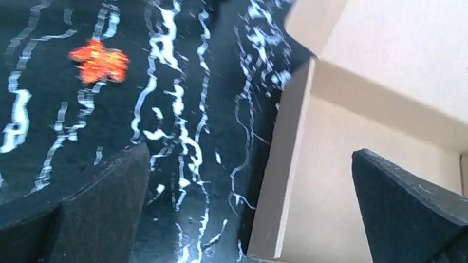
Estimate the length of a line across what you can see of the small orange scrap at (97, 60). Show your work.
Actual span ≈ 4.2 cm
Edges: (78, 62), (128, 58)
Apparent span = √((128 − 78)² + (62 − 58)²) = 50 px
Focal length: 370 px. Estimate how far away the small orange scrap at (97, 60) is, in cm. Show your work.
Distance from the camera = focal length × actual span ÷ apparent span = 370 × 4.2 ÷ 50 = 31.1 cm
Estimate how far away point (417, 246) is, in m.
0.096
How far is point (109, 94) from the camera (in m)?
0.326
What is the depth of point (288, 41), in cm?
41.8
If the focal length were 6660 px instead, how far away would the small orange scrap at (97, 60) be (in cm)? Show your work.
Distance from the camera = focal length × actual span ÷ apparent span = 6660 × 4.2 ÷ 50 = 559.4 cm
